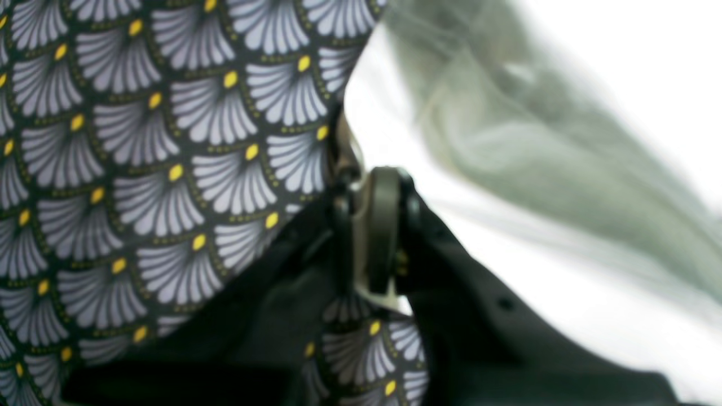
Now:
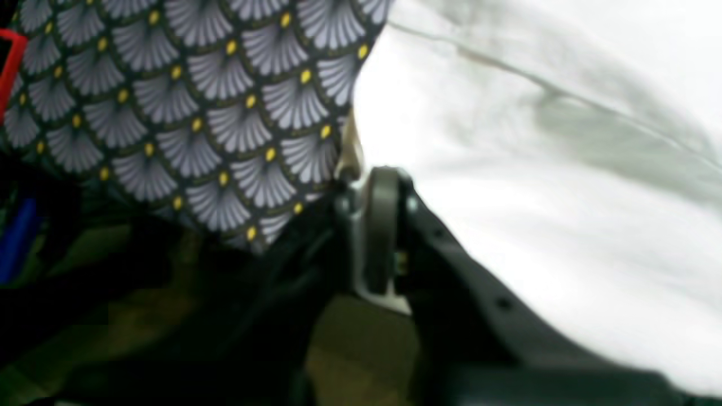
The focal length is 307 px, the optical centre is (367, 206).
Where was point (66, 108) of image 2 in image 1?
out of view
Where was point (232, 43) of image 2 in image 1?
[22, 213]
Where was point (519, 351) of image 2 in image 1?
on the gripper
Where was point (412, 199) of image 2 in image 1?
on the gripper
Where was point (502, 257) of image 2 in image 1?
out of view
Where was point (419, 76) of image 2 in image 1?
hidden
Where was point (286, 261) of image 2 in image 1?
on the gripper
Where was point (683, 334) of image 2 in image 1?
out of view
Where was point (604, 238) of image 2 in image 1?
out of view
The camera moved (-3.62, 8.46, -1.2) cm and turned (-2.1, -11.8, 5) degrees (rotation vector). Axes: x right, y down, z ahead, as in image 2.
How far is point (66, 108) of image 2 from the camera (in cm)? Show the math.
Same point in image 1: out of view, so can't triangulate
Depth ~ 15.1 cm
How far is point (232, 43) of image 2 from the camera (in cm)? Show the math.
Same point in image 1: (22, 213)
Lens distortion: too large to triangulate
Depth ~ 14.3 cm
